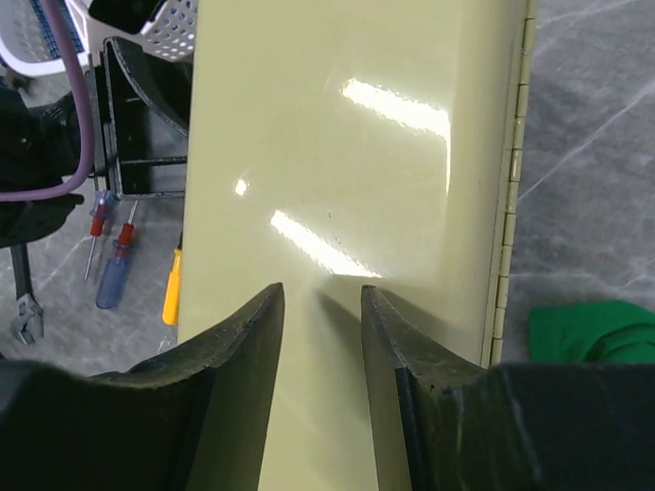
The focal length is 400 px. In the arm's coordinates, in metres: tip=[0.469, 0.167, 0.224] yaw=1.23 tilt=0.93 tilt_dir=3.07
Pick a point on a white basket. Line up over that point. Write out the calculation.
White basket: pixel (167, 38)
Spot straight below the gripper: (334, 289)
Error right in the picture ≈ -0.216 m
Error up in the picture ≈ 0.208 m
Picture right, in the arm's axes = (cos(yaw), sin(yaw)) = (cos(1.23), sin(1.23)) = (0.334, 0.942)
Picture up, in the arm's axes = (-sin(yaw), cos(yaw)) = (-0.942, 0.334)
Move = error right × picture right + error up × picture up = -0.216 × (0.334, 0.942) + 0.208 × (-0.942, 0.334) = (-0.268, -0.134) m
Target = tip + move = (0.469, 0.167) + (-0.268, -0.134) = (0.201, 0.033) m
Length of the move = √((-0.268)² + (-0.134)²) = 0.300 m
Lined up before the move (within 0.02 m)? 0.300 ≥ 0.02, so no
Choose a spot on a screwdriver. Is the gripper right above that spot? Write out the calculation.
Screwdriver: pixel (113, 281)
Spot straight below the gripper: (334, 289)
Error right in the picture ≈ -0.334 m
Error up in the picture ≈ -0.022 m
Picture right, in the arm's axes = (cos(yaw), sin(yaw)) = (cos(1.23), sin(1.23)) = (0.334, 0.942)
Picture up, in the arm's axes = (-sin(yaw), cos(yaw)) = (-0.942, 0.334)
Move = error right × picture right + error up × picture up = -0.334 × (0.334, 0.942) + (-0.022) × (-0.942, 0.334) = (-0.091, -0.322) m
Target = tip + move = (0.469, 0.167) + (-0.091, -0.322) = (0.378, -0.155) m
Length of the move = √((-0.091)² + (-0.322)²) = 0.335 m
Lined up (within 0.02 m)? 0.335 ≥ 0.02, so no
